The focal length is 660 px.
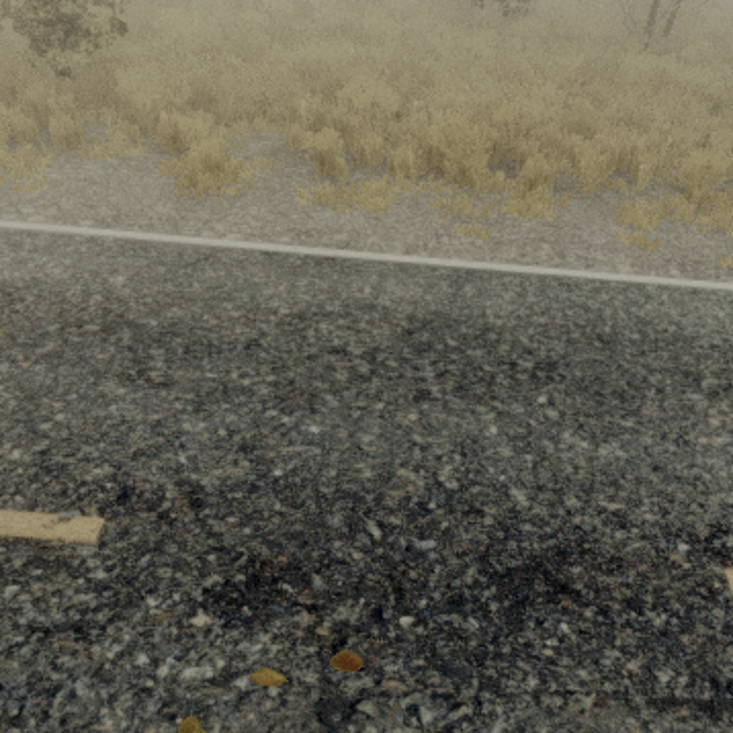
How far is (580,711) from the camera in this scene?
2797mm

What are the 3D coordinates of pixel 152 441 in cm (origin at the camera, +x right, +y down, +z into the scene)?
(-134, 50, 415)

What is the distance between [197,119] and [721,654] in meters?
7.86

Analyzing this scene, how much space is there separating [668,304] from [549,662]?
403 centimetres

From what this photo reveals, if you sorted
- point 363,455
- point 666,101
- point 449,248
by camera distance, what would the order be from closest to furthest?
point 363,455
point 449,248
point 666,101

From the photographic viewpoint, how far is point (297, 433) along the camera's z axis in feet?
14.0

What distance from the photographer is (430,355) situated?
5.09m

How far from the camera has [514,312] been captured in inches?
225

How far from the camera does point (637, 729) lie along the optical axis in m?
2.73

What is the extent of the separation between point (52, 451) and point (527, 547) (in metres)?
2.91

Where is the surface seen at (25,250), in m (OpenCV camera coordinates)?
(-3.01, -0.96, 6.18)

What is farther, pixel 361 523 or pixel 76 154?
pixel 76 154

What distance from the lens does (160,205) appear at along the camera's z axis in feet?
24.6

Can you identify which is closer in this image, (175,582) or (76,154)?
(175,582)

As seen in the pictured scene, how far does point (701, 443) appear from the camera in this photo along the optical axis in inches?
172

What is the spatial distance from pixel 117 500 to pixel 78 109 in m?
7.74

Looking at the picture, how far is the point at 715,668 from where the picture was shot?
9.82 feet

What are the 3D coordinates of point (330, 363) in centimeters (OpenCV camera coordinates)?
(-26, 1, 493)

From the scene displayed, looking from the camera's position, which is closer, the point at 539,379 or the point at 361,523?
the point at 361,523

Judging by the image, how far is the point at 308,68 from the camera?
11.6 meters

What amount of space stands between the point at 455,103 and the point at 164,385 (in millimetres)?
5807

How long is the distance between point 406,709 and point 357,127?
7868 millimetres

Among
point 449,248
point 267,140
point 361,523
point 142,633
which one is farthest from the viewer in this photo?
point 267,140
